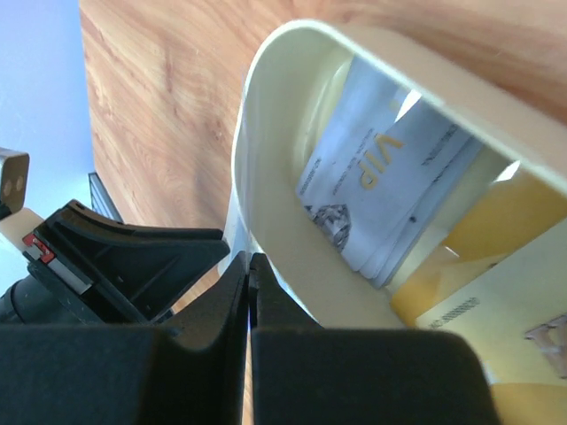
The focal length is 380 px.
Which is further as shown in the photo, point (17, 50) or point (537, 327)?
point (17, 50)

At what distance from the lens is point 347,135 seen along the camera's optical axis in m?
0.16

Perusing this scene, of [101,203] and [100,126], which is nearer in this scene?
[100,126]

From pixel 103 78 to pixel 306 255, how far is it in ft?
1.50

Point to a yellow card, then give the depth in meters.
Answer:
(553, 328), 0.118 meters

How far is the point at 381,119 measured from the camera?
14.9cm

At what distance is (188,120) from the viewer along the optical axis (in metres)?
0.32

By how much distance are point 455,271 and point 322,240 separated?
2.59 inches

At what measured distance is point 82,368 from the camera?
30 mm

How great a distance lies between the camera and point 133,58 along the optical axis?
392 mm

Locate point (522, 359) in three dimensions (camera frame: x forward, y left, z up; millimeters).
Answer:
(127, -78, -48)

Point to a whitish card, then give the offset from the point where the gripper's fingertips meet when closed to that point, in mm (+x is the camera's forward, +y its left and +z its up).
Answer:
[379, 189], offset (8, -51, 28)

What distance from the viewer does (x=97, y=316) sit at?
0.24 metres

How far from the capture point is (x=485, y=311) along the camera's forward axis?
0.13 m

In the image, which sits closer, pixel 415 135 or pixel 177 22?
pixel 415 135

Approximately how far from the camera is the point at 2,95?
553 millimetres

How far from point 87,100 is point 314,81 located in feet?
1.93

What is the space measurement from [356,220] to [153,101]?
0.922 feet

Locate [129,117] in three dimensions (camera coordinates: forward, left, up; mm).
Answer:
(443, 183, 113)
